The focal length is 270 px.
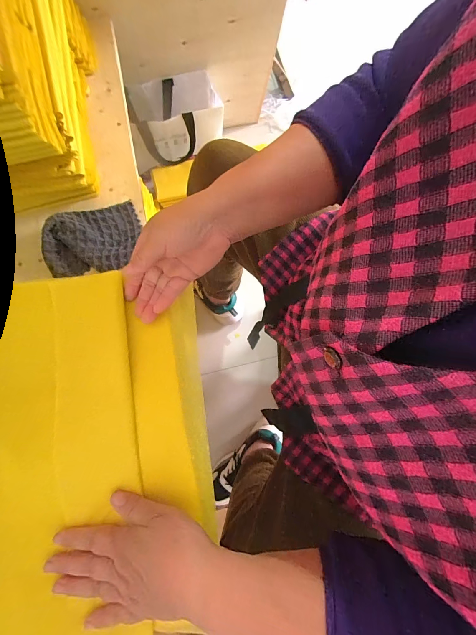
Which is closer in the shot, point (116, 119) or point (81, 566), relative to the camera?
point (81, 566)

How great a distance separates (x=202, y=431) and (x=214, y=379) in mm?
518

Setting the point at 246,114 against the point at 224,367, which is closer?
the point at 224,367

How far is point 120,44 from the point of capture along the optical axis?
0.622 meters

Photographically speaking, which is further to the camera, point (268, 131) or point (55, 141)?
point (268, 131)

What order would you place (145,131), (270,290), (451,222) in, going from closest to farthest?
1. (451,222)
2. (270,290)
3. (145,131)

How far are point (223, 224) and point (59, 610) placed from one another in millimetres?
394

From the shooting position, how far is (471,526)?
130 mm

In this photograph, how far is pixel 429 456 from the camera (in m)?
0.143

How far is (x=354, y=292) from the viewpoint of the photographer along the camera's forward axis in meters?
0.162

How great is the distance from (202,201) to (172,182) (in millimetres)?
663

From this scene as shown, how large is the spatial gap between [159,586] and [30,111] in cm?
42.0

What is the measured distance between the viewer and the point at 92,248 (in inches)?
15.76

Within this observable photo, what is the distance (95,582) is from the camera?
0.250 metres

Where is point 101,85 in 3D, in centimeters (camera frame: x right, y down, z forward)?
(-25.4, -43.3, 49.9)

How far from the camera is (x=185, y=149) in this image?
871 millimetres

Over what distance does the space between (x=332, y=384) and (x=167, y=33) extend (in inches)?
34.03

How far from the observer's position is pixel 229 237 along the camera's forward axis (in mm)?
272

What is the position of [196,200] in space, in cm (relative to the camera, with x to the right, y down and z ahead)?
(-3.9, -11.0, 25.1)

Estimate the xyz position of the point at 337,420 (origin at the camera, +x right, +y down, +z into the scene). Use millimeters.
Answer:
(67, 69, 180)

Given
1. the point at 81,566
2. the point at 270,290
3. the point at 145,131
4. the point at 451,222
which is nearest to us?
the point at 451,222

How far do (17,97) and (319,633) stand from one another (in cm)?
48.1

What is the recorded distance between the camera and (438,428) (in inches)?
5.44
